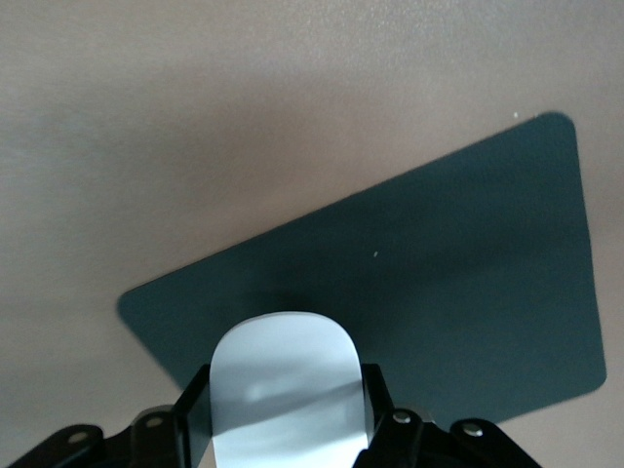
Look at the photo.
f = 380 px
distance camera to the white mouse at <287, 386>: 5.8 inches.
the spot at pixel <139, 260> depth (from camera): 6.5 inches.
camera depth of the spot at pixel <301, 434>: 5.8 inches.
the spot at pixel <80, 301> z distance from camera: 6.8 inches.
the spot at pixel <544, 297> depth: 7.3 inches.
depth to the spot at pixel <96, 79>: 5.3 inches.
3D dist the white mouse at <287, 386> to the spot at pixel <544, 297>: 5.3 inches.
